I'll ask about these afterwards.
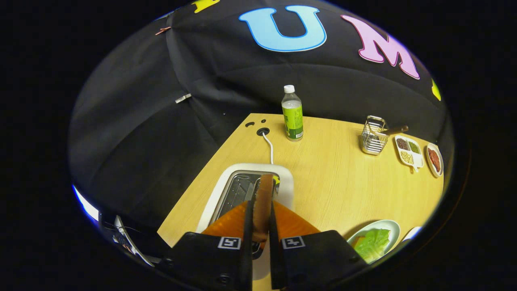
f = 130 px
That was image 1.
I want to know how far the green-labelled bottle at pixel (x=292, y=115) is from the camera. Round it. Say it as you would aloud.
thirty-nine centimetres
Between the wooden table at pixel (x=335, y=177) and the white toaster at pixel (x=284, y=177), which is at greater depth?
the wooden table
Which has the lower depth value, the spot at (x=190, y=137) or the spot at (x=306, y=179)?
the spot at (x=306, y=179)
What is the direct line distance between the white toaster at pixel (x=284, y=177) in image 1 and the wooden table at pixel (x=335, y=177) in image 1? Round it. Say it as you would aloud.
twenty-two centimetres
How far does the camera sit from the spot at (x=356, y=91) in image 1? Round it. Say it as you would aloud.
thirty-eight centimetres
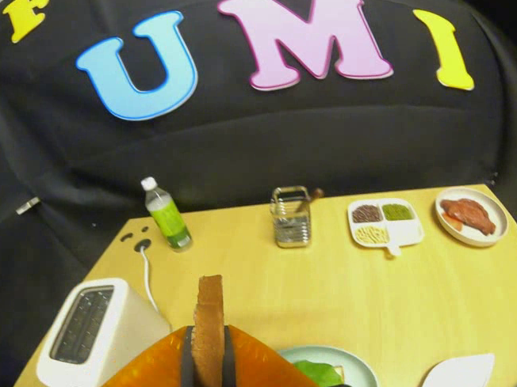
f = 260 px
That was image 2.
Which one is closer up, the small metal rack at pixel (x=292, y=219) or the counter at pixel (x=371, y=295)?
the counter
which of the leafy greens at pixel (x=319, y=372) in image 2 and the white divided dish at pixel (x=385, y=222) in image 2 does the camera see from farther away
the white divided dish
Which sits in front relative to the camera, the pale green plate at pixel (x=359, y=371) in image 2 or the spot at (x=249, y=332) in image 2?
the pale green plate at pixel (x=359, y=371) in image 2
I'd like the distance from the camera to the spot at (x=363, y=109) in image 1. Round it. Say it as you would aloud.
forty-two centimetres
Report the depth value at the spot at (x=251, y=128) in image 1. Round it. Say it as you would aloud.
sixty centimetres
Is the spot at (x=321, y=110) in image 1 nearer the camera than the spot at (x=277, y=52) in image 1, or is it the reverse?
the spot at (x=277, y=52) in image 1
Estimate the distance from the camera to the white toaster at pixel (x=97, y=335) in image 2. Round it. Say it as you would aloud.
twenty-three centimetres
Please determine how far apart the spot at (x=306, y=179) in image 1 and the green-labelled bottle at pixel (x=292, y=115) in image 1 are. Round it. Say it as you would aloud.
twenty-two centimetres
